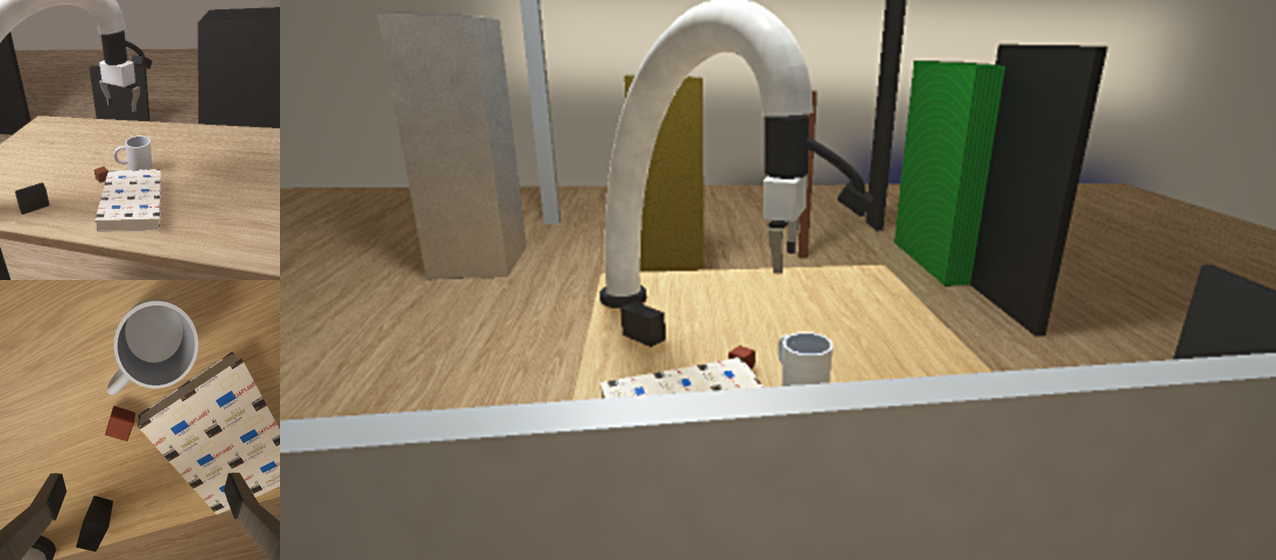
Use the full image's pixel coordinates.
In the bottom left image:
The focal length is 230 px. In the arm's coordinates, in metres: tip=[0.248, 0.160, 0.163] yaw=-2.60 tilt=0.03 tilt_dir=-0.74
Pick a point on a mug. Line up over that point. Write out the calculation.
Mug: pixel (154, 346)
Going straight down, the gripper lands at: (147, 367)
Error right in the image: about 0.008 m
Error up in the image: about 0.027 m
Image right, in the arm's axes = (cos(yaw), sin(yaw)) = (cos(-2.60), sin(-2.60)) = (-0.857, -0.516)
Image up, in the arm's axes = (-sin(yaw), cos(yaw)) = (0.516, -0.857)
Move = error right * image right + error up * image up = 0.008 * (-0.857, -0.516) + 0.027 * (0.516, -0.857) = (0.007, -0.027) m
New position = tip + move = (0.248, 0.160) + (0.007, -0.027) = (0.255, 0.133) m
Distance to move = sqrt(0.007^2 + (-0.027)^2) = 0.028 m
Lined up before the move (within 0.02 m)? 0.028 >= 0.02, so no
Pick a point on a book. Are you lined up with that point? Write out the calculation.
Book: pixel (220, 434)
Going straight down, the gripper lands at: (147, 367)
Error right in the image: about 0.095 m
Error up in the image: about -0.076 m
Image right, in the arm's axes = (cos(yaw), sin(yaw)) = (cos(-2.60), sin(-2.60)) = (-0.857, -0.516)
Image up, in the arm's axes = (-sin(yaw), cos(yaw)) = (0.516, -0.857)
Move = error right * image right + error up * image up = 0.095 * (-0.857, -0.516) + (-0.076) * (0.516, -0.857) = (-0.121, 0.016) m
New position = tip + move = (0.248, 0.160) + (-0.121, 0.016) = (0.127, 0.176) m
Distance to move = sqrt((-0.121)^2 + 0.016^2) = 0.122 m
Lined up (within 0.02 m)? 0.122 >= 0.02, so no
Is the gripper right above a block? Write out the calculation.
Block: pixel (95, 524)
Going straight down, the gripper lands at: (147, 367)
Error right in the image: about -0.077 m
Error up in the image: about -0.228 m
Image right, in the arm's axes = (cos(yaw), sin(yaw)) = (cos(-2.60), sin(-2.60)) = (-0.857, -0.516)
Image up, in the arm's axes = (-sin(yaw), cos(yaw)) = (0.516, -0.857)
Move = error right * image right + error up * image up = -0.077 * (-0.857, -0.516) + (-0.228) * (0.516, -0.857) = (-0.052, 0.235) m
New position = tip + move = (0.248, 0.160) + (-0.052, 0.235) = (0.196, 0.395) m
Distance to move = sqrt((-0.052)^2 + 0.235^2) = 0.241 m
Lined up (within 0.02 m)? 0.241 >= 0.02, so no
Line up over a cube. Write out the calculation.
Cube: pixel (120, 424)
Going straight down, the gripper lands at: (147, 367)
Error right in the image: about -0.032 m
Error up in the image: about -0.063 m
Image right, in the arm's axes = (cos(yaw), sin(yaw)) = (cos(-2.60), sin(-2.60)) = (-0.857, -0.516)
Image up, in the arm's axes = (-sin(yaw), cos(yaw)) = (0.516, -0.857)
Move = error right * image right + error up * image up = -0.032 * (-0.857, -0.516) + (-0.063) * (0.516, -0.857) = (-0.005, 0.071) m
New position = tip + move = (0.248, 0.160) + (-0.005, 0.071) = (0.243, 0.231) m
Distance to move = sqrt((-0.005)^2 + 0.071^2) = 0.071 m
Lined up before the move (within 0.02 m)? 0.071 >= 0.02, so no
